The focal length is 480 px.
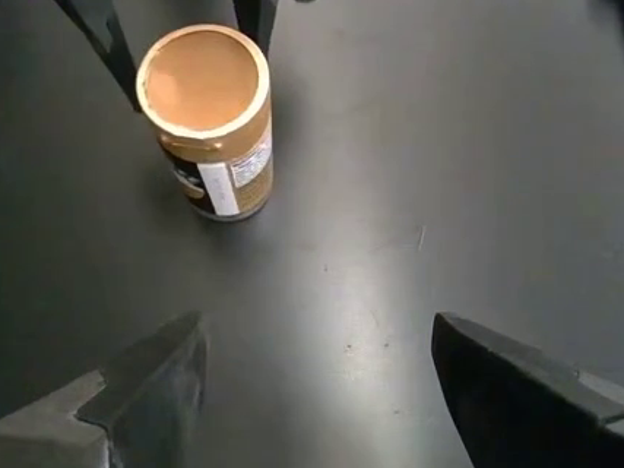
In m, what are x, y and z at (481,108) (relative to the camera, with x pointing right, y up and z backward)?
(0.118, 0.087, -0.341)

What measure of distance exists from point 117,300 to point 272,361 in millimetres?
103

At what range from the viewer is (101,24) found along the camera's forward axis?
0.21m

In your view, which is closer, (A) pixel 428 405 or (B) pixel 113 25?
(B) pixel 113 25

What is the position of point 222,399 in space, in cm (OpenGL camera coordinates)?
(-5.2, -9.7, -26.9)

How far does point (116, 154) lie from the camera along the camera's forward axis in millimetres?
315

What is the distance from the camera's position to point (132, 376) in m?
0.07

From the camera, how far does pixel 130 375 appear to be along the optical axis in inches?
2.80

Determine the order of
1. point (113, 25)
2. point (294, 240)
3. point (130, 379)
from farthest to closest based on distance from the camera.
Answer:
1. point (294, 240)
2. point (113, 25)
3. point (130, 379)

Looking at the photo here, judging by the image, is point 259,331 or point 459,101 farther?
point 459,101

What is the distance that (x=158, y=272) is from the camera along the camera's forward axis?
0.954 feet

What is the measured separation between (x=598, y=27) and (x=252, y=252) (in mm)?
310

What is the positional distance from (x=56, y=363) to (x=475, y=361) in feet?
0.86

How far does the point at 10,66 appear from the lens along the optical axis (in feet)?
1.09

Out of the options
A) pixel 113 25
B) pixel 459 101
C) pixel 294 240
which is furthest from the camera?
pixel 459 101

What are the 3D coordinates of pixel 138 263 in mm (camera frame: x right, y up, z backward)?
(-110, -19, -292)

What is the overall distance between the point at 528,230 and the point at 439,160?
0.07 metres

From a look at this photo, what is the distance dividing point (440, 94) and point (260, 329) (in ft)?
0.68

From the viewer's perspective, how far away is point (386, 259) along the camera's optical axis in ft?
0.99

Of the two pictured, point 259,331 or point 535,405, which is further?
point 259,331

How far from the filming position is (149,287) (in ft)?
0.94

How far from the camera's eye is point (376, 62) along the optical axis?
34.9cm
